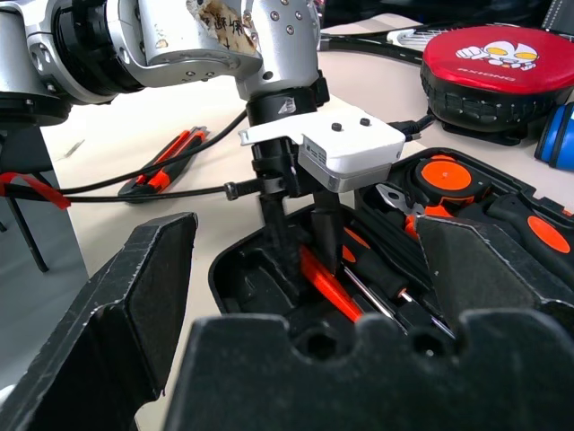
### the camera and point (552, 71) less than 0.7m apart? Answer yes or no.
yes

### When you look at this photo, can you tell me which of the two, point (451, 346) or point (480, 97), is positioned farther away from the camera that took it?
point (480, 97)

### Point (271, 13) vs point (470, 284): is the first one nearer the camera? Answer yes or no.
no

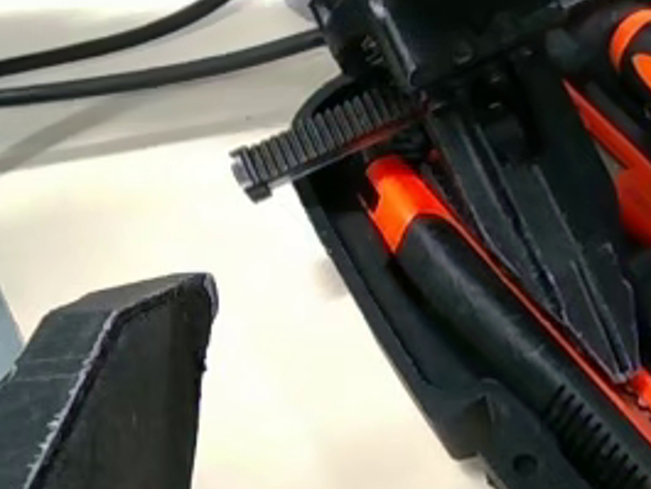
### the camera and point (526, 293) less than 0.3m apart? Answer yes or no.
yes

### When you look at this photo, can you tell me which of the two, point (315, 318) or point (497, 170), is positioned farther away from the camera that took it?
point (315, 318)

### Point (502, 219) vs point (18, 168): is the first one nearer the camera? Answer yes or no.
yes

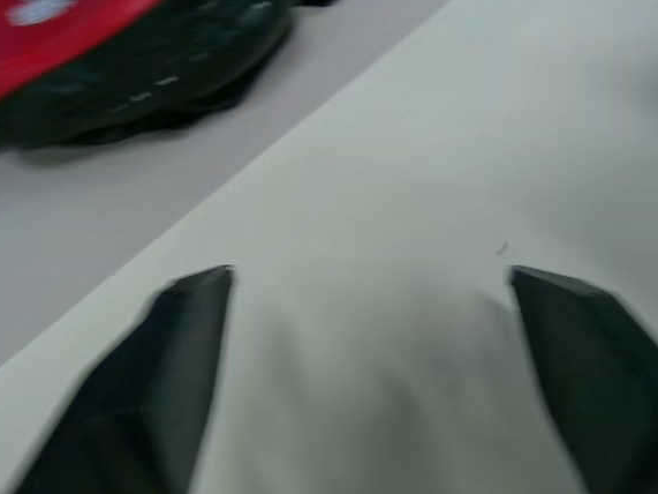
### the camera and point (403, 322) less than 0.3m apart? Answer yes or no.
yes

### When you look at this photo, can you tell me which of the two, point (400, 291) or point (126, 252), is positioned farther away from the camera that took it?
point (126, 252)

### Point (151, 75) vs point (429, 412): is the first one nearer the camera? Answer yes or no.
no

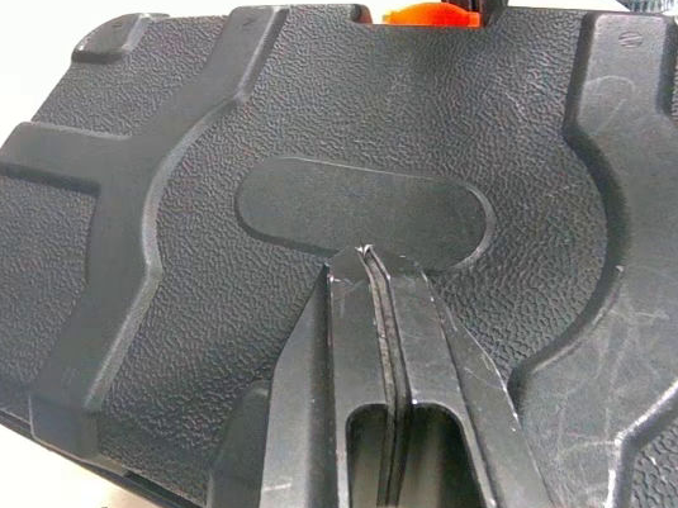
### the camera and point (209, 243) less than 0.06m apart? Answer yes or no.
no

### When you look at this photo, can you tell me which of the two, point (327, 368) or point (534, 18), is positioned farther away from the camera that took it?
point (534, 18)

### Point (306, 152) vs point (672, 171): is the first one nearer the camera? Answer yes or no.
no

